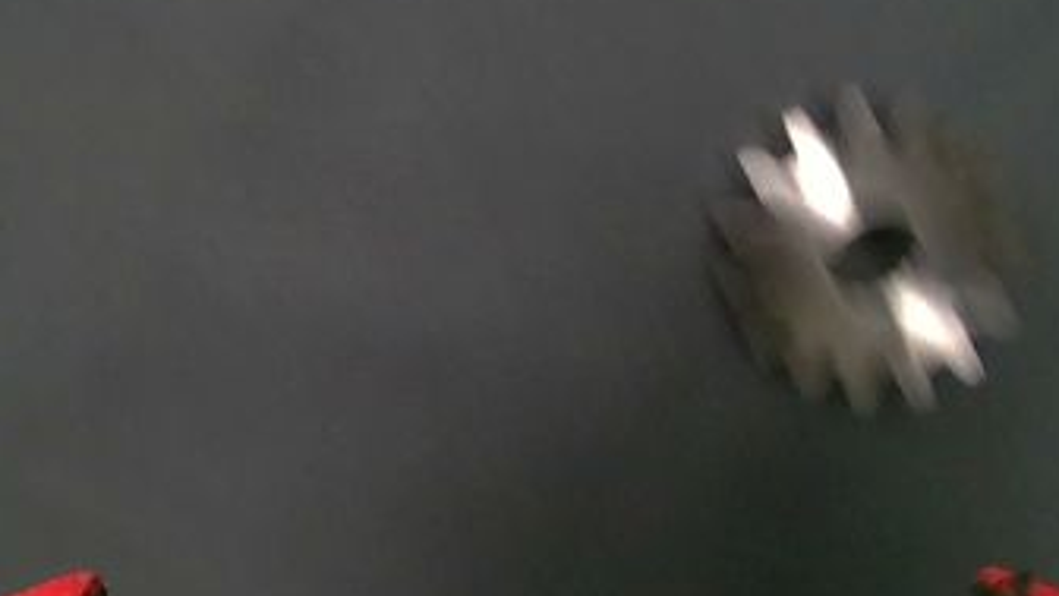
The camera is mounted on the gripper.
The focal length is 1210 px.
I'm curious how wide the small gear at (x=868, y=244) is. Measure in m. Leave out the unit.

0.052

